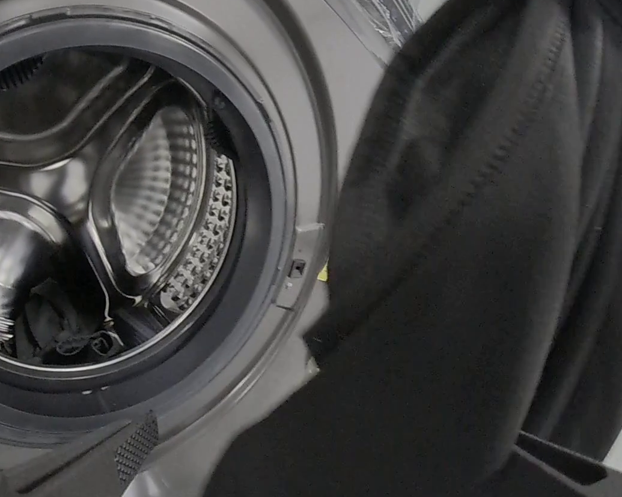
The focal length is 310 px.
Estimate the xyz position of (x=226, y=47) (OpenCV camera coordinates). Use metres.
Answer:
(-0.060, -0.148, 0.201)

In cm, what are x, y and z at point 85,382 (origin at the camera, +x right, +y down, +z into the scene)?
(-22.5, 13.3, 25.2)

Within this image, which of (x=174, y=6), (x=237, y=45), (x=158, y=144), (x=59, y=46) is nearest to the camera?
(x=59, y=46)

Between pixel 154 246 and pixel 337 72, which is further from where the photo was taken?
pixel 154 246

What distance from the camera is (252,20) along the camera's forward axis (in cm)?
20.3

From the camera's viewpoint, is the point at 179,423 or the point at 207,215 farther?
the point at 207,215

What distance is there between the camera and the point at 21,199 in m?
0.323

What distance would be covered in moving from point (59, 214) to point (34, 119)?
13.9 cm

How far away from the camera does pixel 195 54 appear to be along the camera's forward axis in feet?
0.586

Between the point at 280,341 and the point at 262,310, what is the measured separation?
72 mm

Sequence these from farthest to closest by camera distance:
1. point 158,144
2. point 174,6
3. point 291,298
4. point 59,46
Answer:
point 158,144 → point 291,298 → point 174,6 → point 59,46

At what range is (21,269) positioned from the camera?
1.146 feet

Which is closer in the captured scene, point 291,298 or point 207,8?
point 207,8

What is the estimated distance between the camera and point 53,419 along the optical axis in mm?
187

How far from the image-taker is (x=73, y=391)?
238 millimetres

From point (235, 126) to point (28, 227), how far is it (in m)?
0.355

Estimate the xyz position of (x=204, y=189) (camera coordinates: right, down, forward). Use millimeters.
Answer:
(-202, -113, 569)

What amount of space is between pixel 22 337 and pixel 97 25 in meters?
0.423

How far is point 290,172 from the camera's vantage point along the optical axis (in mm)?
299

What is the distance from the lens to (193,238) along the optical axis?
0.561 meters

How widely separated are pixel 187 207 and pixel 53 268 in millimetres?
259

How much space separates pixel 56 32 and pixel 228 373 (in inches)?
13.56

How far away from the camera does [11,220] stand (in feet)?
1.057
